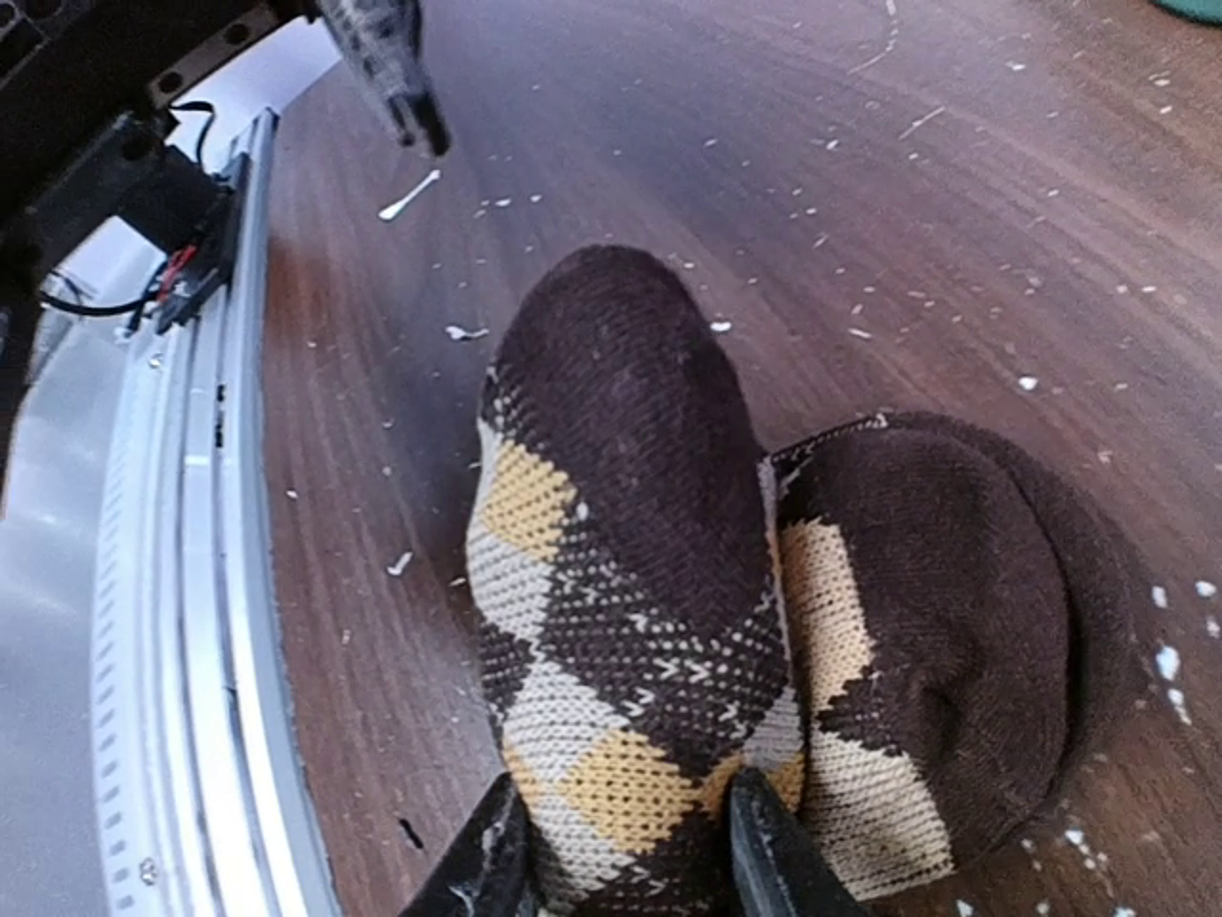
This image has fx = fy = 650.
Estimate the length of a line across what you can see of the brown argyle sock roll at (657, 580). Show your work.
Real size ≈ 4.2 cm
Edges: (475, 603), (776, 566)
Size in the image = √((776 - 475)² + (603 - 566)²) = 303 px
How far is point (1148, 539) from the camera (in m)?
0.090
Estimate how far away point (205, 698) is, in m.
0.176
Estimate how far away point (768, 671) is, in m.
0.080
